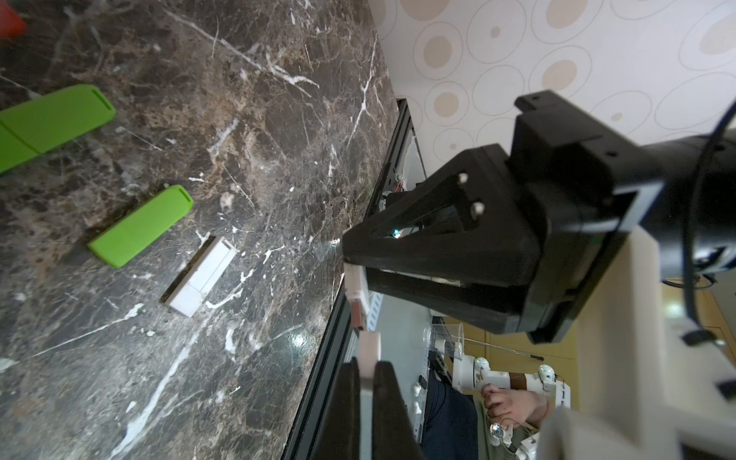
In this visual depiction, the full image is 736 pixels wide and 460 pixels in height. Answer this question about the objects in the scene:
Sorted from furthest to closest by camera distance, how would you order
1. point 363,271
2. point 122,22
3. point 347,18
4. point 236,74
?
point 347,18, point 236,74, point 122,22, point 363,271

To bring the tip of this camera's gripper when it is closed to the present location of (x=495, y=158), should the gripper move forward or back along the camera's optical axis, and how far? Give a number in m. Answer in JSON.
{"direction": "forward", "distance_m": 0.026}

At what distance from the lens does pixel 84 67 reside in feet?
0.46

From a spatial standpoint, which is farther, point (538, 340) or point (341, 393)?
point (538, 340)

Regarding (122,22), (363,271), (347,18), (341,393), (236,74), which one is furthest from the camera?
(347,18)

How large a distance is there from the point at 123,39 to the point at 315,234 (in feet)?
0.70

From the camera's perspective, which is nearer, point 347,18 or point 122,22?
point 122,22

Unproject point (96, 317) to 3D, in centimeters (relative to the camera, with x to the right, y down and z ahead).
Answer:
(-14.8, 4.5, 14.2)

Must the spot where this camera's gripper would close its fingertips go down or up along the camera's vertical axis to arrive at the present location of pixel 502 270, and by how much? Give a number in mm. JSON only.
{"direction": "up", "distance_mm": 36}

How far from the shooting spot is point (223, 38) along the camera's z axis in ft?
0.70

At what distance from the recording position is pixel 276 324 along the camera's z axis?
0.25 metres

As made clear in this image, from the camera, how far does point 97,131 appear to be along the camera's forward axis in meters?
0.14

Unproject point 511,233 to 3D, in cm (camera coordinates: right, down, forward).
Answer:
(5.2, 0.1, 9.1)

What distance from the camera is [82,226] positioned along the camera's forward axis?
13.8 centimetres

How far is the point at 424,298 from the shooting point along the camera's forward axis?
127 millimetres

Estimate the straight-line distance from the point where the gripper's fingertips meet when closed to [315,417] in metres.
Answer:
0.26

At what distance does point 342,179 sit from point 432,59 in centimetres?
38.6

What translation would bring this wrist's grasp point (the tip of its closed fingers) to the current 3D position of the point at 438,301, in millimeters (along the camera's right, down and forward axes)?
(35, -18, 29)

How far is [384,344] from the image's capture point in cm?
47.5

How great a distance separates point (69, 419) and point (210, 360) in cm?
7.3

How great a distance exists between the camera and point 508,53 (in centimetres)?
52.0

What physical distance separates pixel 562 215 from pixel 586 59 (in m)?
0.63

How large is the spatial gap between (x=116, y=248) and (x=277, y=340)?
0.15m

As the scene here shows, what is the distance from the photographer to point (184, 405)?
17.9cm

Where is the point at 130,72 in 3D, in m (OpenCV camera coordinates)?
(-0.144, -0.091, 0.159)

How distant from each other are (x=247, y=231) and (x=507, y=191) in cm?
20.5

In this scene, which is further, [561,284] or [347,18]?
[347,18]
